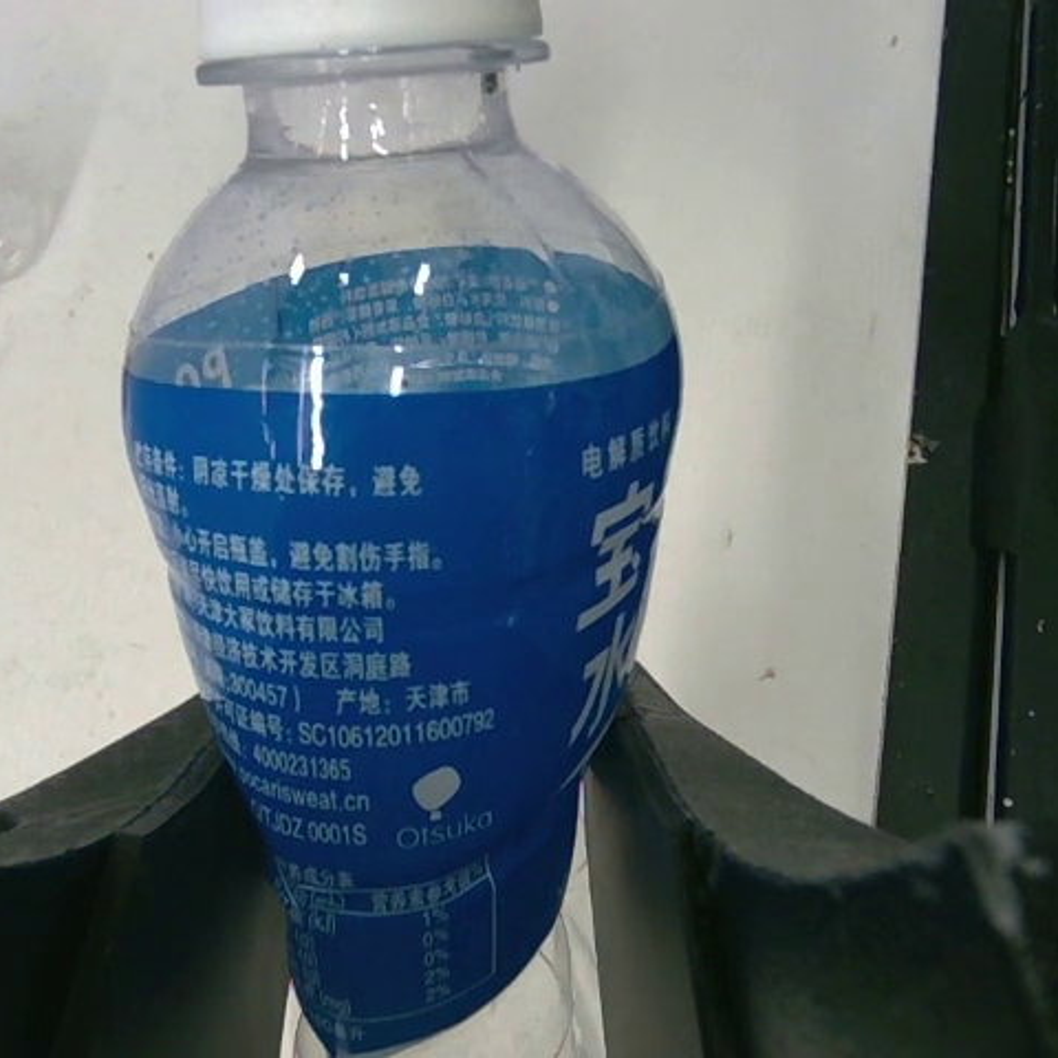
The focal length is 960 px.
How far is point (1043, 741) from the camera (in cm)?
29.8
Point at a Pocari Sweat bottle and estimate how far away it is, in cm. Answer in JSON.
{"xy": [402, 362], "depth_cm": 7.4}
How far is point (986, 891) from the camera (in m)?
0.036
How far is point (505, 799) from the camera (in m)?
0.094
